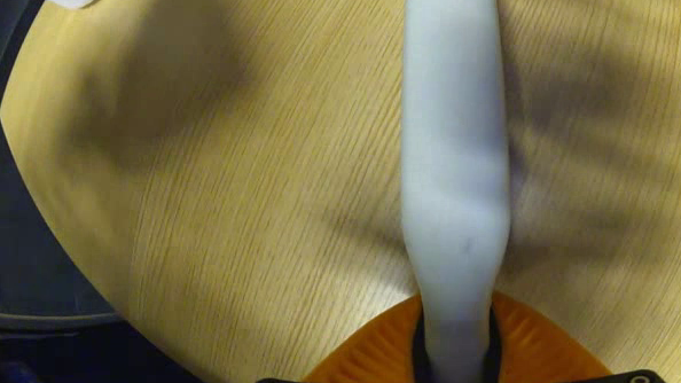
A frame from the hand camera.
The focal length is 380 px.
sensor-to-pixel (250, 125) distance: 18.3 centimetres
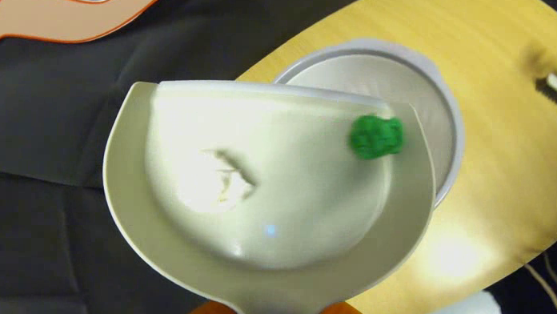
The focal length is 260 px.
sensor-to-dustpan located at (266, 204) distance: 15.8 centimetres
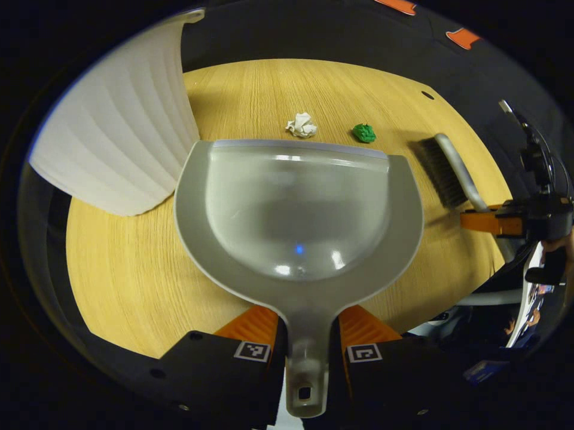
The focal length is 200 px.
sensor-to-dustpan located at (298, 209) distance: 16.4 centimetres
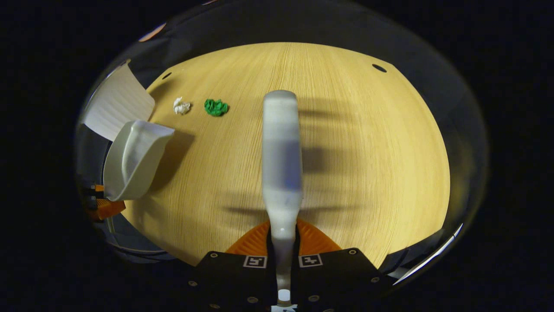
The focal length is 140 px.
sensor-to-pixel (214, 73) distance: 25.6 centimetres
